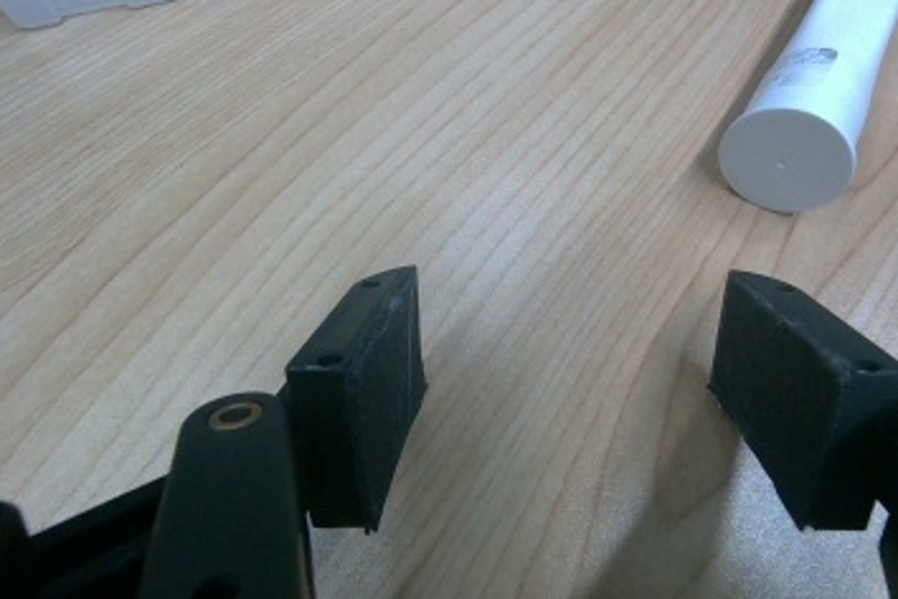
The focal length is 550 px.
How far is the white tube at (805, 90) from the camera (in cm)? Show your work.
Real size: about 2.2 cm
Edges: (763, 78), (868, 108)
Size in pixels = sqrt((868 - 763)^2 + (108 - 78)^2) = 109 px
Distance from the camera = focal length * real size / size in pixels = 550 * 2.2 / 109 = 11.1 cm
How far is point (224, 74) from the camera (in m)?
0.149
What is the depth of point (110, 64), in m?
0.150
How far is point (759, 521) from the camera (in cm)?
9.6
